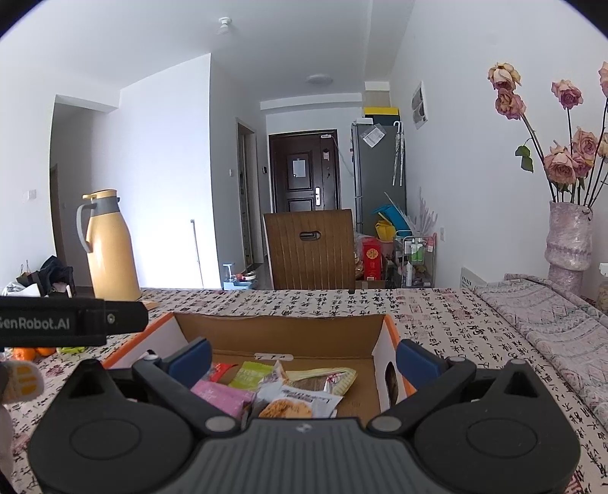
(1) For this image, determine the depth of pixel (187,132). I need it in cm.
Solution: 249.2 cm.
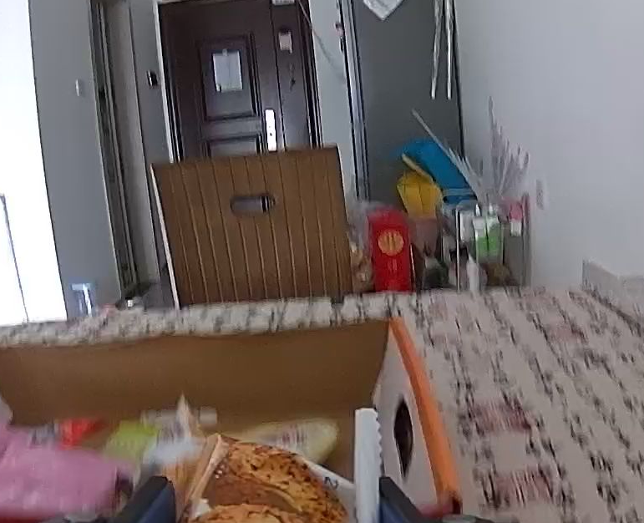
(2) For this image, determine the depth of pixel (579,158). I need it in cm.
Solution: 154.9 cm.
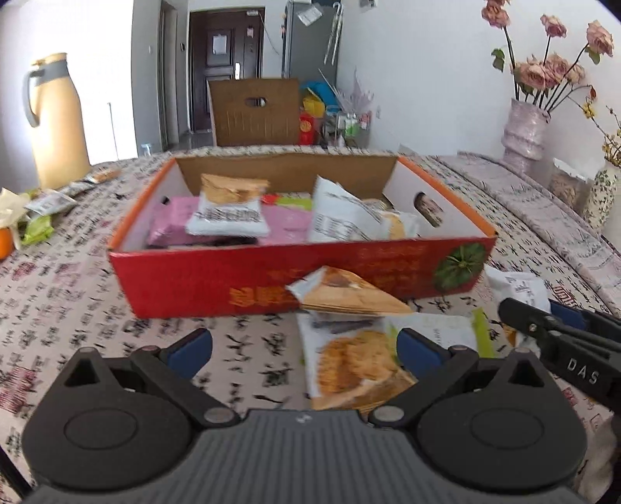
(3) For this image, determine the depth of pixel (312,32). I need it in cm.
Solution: 225.5 cm.
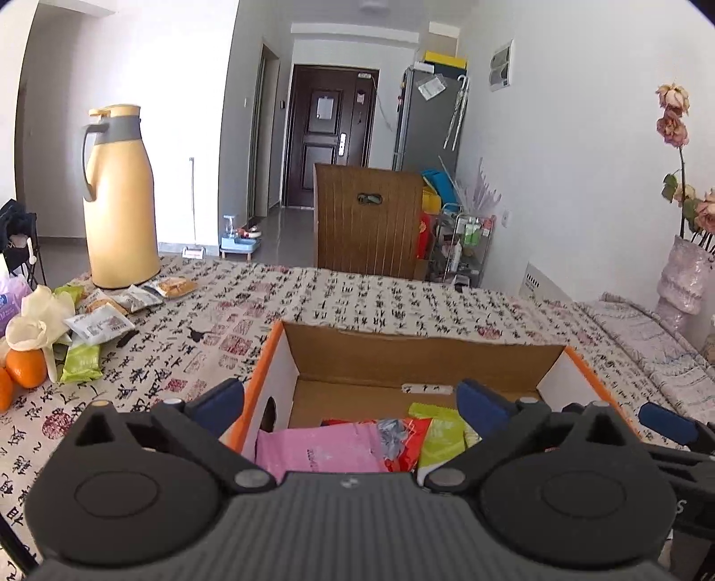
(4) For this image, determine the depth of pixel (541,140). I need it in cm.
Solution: 132.1 cm.
